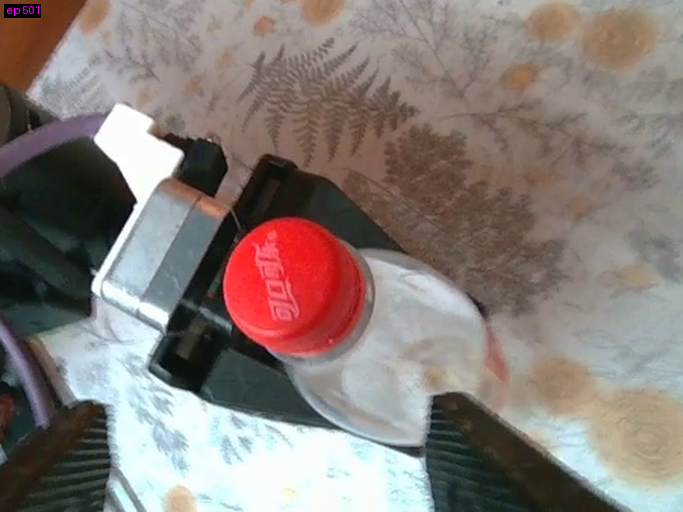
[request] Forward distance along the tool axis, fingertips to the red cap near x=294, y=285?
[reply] Only counting the approach direction, the red cap near x=294, y=285 is forward of the fingertip plane by 0.036 metres.
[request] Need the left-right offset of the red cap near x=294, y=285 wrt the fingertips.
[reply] Lining my fingers up with the red cap near x=294, y=285 takes a sideways move of 0.006 metres to the right.
